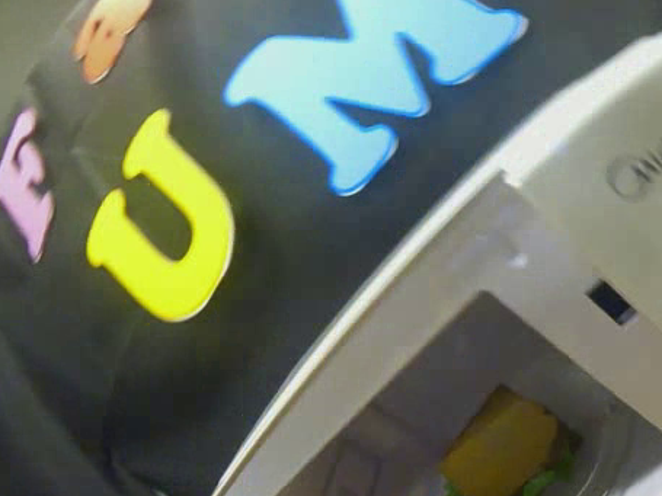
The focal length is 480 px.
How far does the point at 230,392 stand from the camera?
0.774 metres

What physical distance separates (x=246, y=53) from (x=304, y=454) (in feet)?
2.057

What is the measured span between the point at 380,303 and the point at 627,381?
10.0 centimetres

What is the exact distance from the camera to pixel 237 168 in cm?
68.0

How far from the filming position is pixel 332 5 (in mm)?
586

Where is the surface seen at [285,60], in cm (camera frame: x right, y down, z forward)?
(-9.2, -29.2, 62.3)

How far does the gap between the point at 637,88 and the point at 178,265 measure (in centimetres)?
72.9

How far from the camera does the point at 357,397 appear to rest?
182 mm

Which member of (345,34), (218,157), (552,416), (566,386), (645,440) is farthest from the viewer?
(218,157)

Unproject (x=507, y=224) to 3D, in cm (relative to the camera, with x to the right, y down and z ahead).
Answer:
(5.5, -0.9, 14.5)

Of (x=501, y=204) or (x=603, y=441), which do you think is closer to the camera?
(x=501, y=204)

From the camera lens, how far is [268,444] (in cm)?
20.9

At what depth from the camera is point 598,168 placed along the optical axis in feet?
0.399

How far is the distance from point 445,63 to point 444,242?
47.8 cm

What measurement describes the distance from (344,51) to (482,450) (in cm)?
55.5

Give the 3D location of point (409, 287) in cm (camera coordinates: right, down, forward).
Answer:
(2.7, 1.5, 16.2)

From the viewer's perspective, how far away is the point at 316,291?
0.673 meters

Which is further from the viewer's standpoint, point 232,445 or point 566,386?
point 232,445

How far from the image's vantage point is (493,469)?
28.2 centimetres

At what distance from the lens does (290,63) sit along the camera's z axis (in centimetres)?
62.2

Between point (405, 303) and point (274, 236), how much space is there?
0.528 metres

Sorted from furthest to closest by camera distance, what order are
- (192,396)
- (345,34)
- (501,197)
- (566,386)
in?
(192,396)
(345,34)
(566,386)
(501,197)

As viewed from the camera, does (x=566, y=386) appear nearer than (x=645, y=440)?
No
